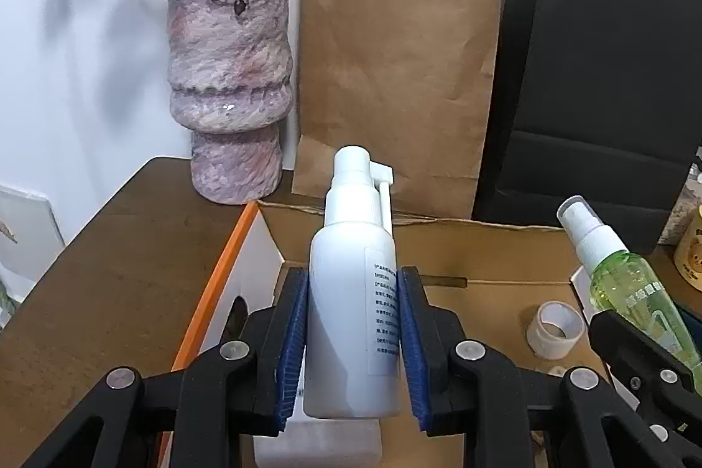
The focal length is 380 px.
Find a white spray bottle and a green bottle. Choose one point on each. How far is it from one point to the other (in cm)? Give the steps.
White spray bottle: pixel (352, 335), depth ≈ 9.5 cm
Green bottle: pixel (625, 284), depth ≈ 11.8 cm
Gap in the image plane ≈ 10.8 cm
Depth gap = 11.8 - 9.5 = 2.3 cm
Distance = sqrt(gap in the image plane^2 + depth gap^2) = sqrt(10.8^2 + 2.3^2) = 11.0 cm
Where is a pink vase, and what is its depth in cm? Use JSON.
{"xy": [230, 63], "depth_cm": 31.4}
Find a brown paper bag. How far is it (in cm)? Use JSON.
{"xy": [397, 40], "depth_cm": 35.0}
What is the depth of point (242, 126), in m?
0.345
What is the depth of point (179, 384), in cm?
6.7
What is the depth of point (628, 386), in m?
0.090
